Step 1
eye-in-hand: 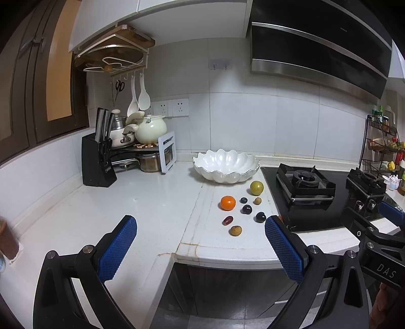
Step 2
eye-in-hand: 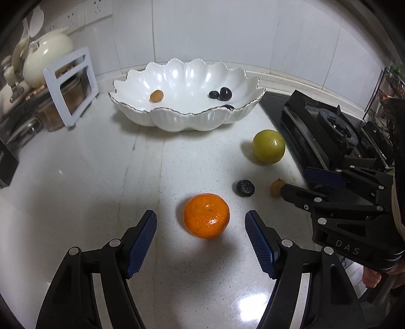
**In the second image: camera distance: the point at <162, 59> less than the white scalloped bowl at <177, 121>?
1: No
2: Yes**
1

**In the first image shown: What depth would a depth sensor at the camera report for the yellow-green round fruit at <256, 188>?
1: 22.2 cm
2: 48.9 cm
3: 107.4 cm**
2

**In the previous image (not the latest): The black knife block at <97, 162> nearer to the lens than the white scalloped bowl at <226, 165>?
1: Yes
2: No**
1

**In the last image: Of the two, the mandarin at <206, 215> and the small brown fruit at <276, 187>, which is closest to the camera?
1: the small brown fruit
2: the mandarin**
2

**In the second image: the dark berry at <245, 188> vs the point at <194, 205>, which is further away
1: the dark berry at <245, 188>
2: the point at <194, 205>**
1

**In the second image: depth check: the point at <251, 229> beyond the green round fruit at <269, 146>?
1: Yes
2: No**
2

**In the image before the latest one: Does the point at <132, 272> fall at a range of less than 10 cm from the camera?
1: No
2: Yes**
1

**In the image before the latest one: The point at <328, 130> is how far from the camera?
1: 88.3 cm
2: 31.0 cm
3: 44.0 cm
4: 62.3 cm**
4

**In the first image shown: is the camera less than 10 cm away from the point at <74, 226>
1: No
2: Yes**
1

